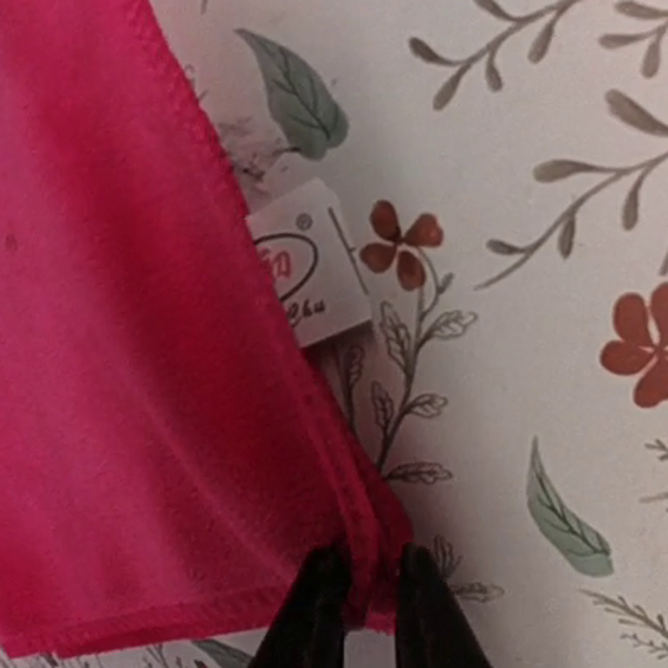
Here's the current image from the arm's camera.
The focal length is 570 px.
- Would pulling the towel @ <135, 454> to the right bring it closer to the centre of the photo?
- Yes
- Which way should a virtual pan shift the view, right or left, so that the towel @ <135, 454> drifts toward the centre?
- Left
